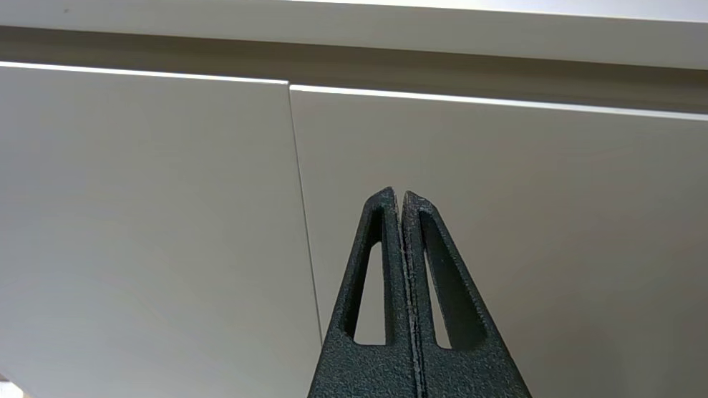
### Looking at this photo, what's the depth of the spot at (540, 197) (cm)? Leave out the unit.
30.6

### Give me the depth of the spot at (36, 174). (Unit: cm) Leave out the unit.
37.1

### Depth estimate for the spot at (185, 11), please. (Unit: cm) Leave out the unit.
27.3

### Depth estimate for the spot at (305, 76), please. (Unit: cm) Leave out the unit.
28.5

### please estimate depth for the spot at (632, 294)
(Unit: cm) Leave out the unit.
35.3

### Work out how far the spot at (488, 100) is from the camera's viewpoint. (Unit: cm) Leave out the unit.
27.2

